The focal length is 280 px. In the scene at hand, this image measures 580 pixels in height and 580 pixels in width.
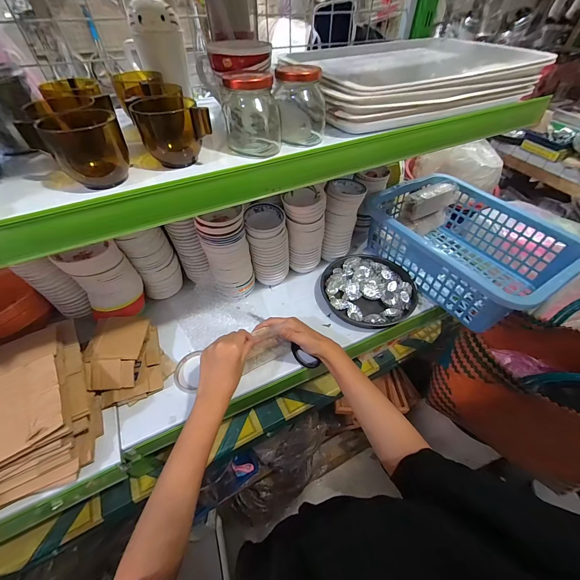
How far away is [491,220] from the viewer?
732 mm

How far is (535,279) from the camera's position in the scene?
0.688m

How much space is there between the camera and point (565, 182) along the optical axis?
1.532 m

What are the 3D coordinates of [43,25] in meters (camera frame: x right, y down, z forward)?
(-1.297, -1.393, 1.492)

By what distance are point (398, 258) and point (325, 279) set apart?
0.192m

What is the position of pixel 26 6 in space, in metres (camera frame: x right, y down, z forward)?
(-1.209, -1.297, 1.299)

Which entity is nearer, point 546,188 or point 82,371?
point 82,371

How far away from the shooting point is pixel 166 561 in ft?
1.105

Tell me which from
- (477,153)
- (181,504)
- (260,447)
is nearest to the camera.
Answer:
(181,504)

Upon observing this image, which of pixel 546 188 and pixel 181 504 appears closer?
pixel 181 504

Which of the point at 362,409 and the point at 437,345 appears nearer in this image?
the point at 362,409

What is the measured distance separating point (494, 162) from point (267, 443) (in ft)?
3.959

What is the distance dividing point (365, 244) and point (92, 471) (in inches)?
29.29

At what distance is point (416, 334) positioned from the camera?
2.486ft

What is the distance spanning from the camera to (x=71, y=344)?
0.498m

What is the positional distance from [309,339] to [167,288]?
35.9cm

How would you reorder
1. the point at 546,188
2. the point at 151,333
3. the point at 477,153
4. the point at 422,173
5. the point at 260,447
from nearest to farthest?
the point at 151,333
the point at 260,447
the point at 477,153
the point at 422,173
the point at 546,188

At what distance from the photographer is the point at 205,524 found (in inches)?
35.22

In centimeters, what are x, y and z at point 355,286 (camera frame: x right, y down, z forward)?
(15.6, -0.8, 67.3)

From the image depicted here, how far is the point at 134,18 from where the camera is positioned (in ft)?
1.332

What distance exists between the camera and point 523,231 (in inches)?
26.94

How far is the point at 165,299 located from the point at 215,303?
0.125 m

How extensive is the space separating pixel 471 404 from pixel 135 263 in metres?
0.801
